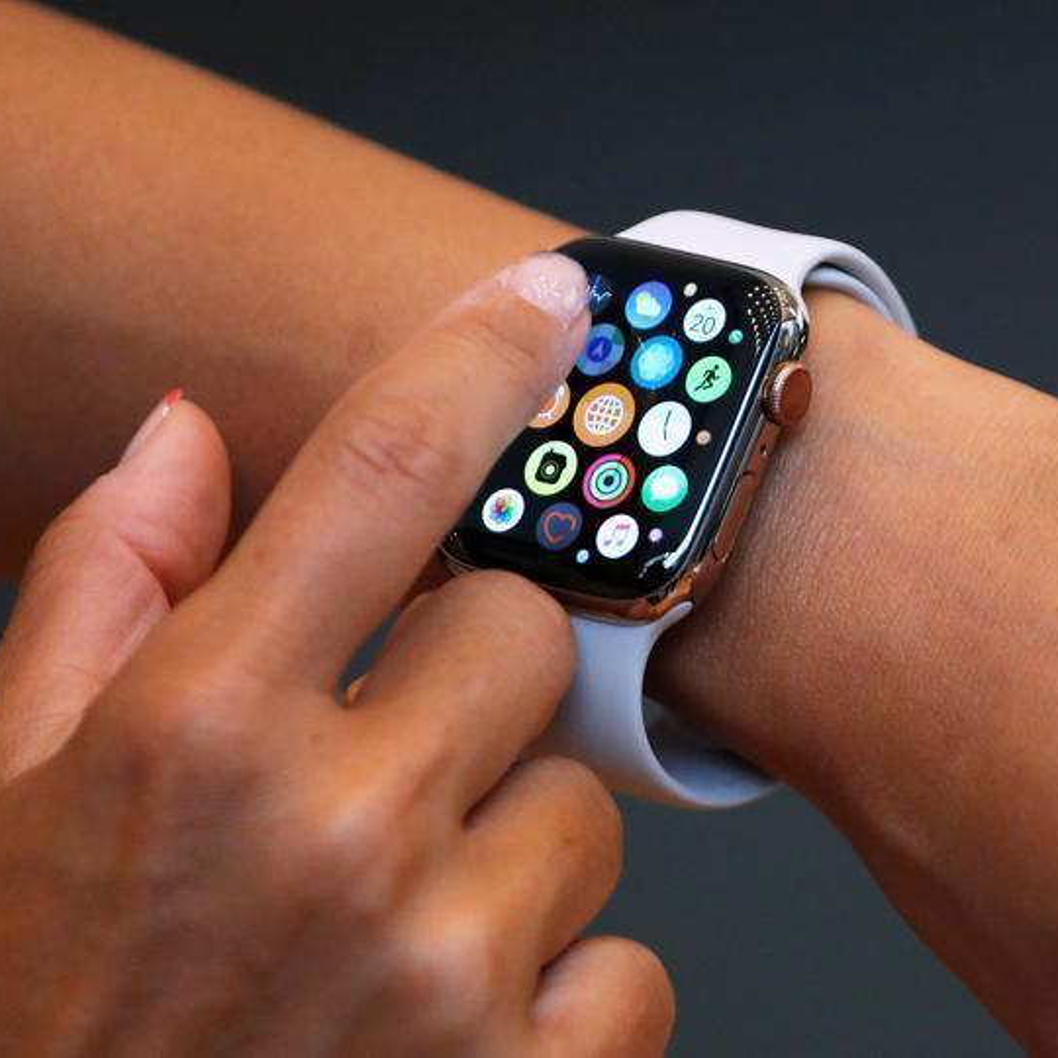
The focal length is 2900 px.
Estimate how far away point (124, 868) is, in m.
0.289
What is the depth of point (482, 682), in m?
0.310
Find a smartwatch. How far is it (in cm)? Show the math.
Pixel: (655, 469)
Opposite edges: (584, 763), (720, 222)
Size in the image = √((720 - 584)² + (763 - 222)²) = 558 px
Actual size ≈ 6.7 cm
Distance from the camera = focal length × actual size / size in the image = 2900 × 6.7 / 558 = 34.8 cm
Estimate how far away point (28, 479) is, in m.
0.395
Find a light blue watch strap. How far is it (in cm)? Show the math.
Pixel: (620, 645)
Opposite edges: (625, 792), (778, 234)
Size in the image = √((778 - 625)² + (792 - 234)²) = 579 px
Actual size ≈ 7.2 cm
Distance from the camera = focal length × actual size / size in the image = 2900 × 7.2 / 579 = 36.1 cm
